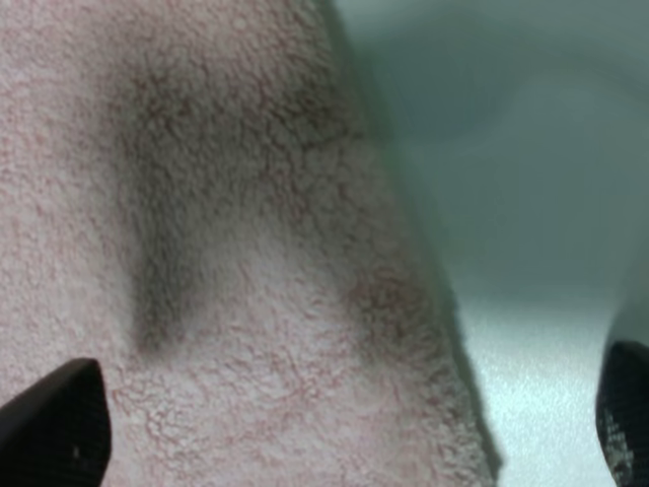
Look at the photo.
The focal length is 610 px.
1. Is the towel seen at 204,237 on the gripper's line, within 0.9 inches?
No.
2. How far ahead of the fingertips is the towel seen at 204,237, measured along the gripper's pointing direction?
About 1.2 centimetres along the axis.
